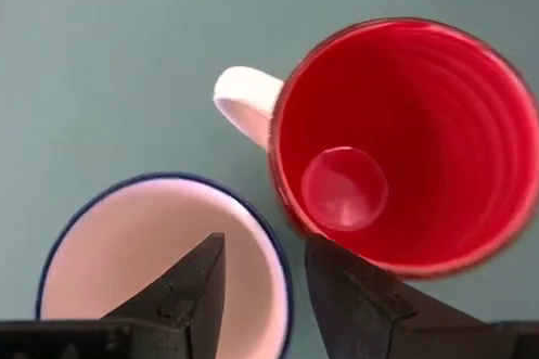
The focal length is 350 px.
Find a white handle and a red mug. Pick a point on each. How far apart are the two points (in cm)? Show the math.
White handle: pixel (246, 89), depth ~ 14.4 cm
Red mug: pixel (402, 109), depth ~ 15.9 cm
Difference across the image ~ 7.2 cm
Depth difference = 15.9 - 14.4 = 1.5 cm
Total distance = sqrt(difference across the image**2 + depth difference**2) = sqrt(7.2**2 + 1.5**2) = 7.4 cm
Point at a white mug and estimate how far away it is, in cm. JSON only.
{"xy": [145, 221], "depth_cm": 12.0}
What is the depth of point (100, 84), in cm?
24.8
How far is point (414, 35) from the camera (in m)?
0.123
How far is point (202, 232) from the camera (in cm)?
11.8
